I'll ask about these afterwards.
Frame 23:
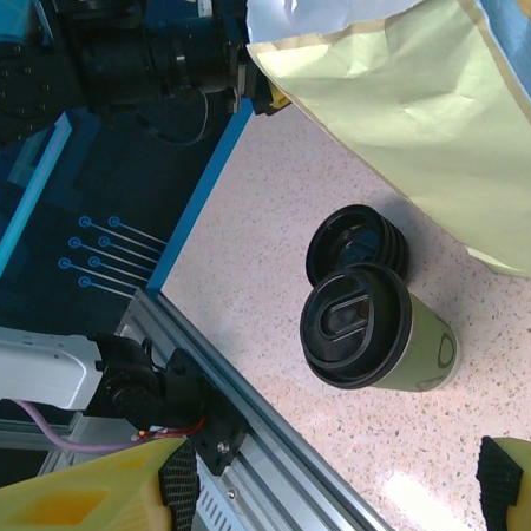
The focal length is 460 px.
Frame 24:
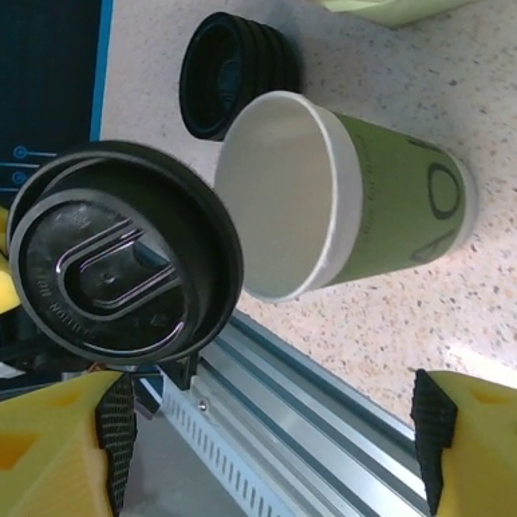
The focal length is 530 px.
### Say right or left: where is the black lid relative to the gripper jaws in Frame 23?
Right.

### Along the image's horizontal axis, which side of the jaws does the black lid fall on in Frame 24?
Left.

